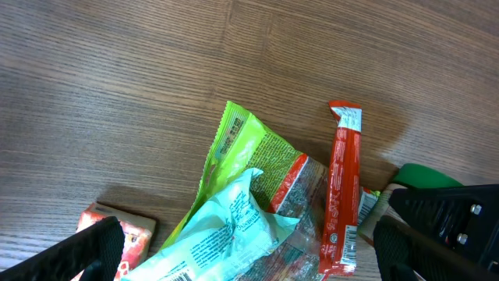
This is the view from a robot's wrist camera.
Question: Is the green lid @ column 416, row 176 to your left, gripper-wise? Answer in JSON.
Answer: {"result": false}

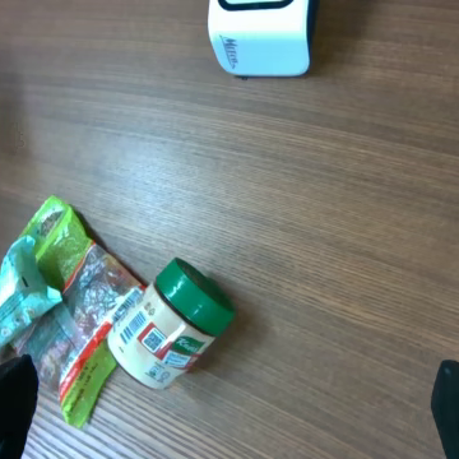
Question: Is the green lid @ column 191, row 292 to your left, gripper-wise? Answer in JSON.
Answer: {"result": true}

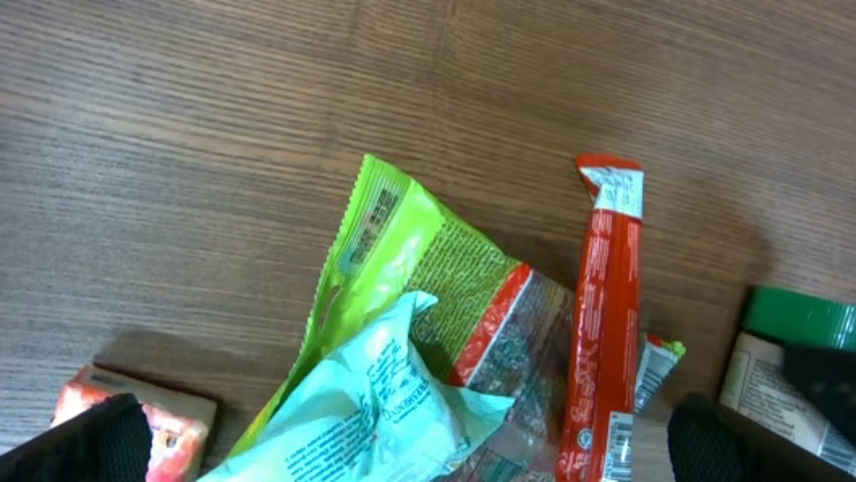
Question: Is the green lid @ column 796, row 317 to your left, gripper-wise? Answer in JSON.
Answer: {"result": false}

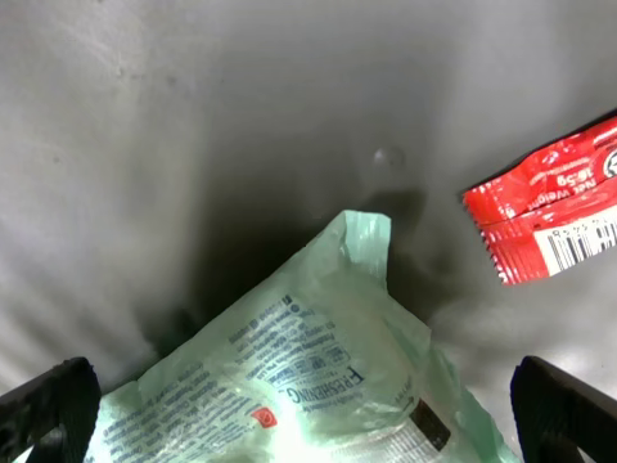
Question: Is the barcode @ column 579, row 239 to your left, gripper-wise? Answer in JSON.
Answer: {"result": false}

